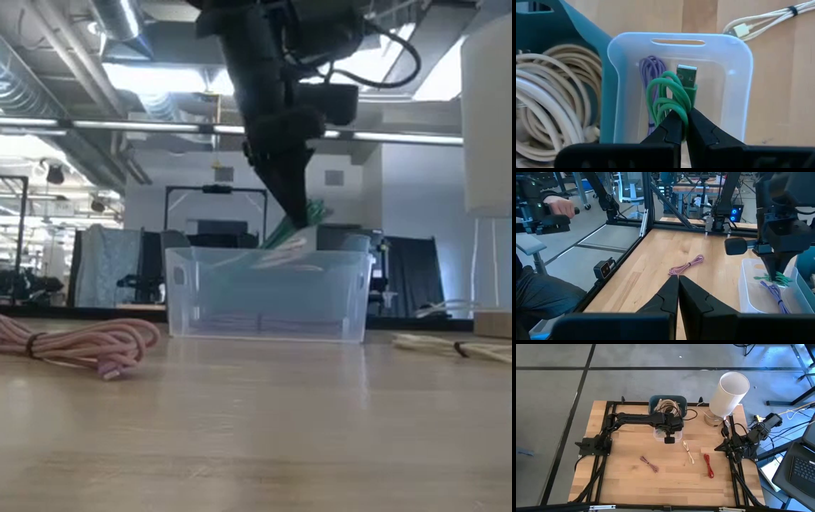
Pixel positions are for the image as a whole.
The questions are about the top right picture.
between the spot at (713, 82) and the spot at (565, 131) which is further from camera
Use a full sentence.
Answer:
Out of the spot at (713, 82) and the spot at (565, 131), the one further from the camera is the spot at (713, 82).
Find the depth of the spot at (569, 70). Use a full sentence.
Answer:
From the lens, the spot at (569, 70) is about 7.1 inches away.
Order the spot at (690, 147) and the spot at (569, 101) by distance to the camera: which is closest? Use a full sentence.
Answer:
In this photo, of the spot at (690, 147) and the spot at (569, 101), the one closer to the camera is the spot at (690, 147).
